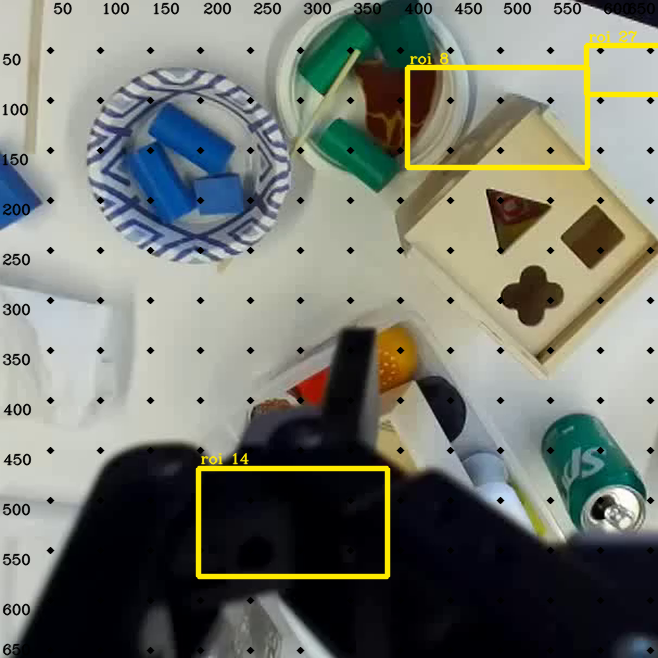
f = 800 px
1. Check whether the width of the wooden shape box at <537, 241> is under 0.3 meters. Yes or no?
yes
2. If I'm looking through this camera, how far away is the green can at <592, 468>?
0.687 meters
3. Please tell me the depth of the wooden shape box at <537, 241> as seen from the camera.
0.642 meters
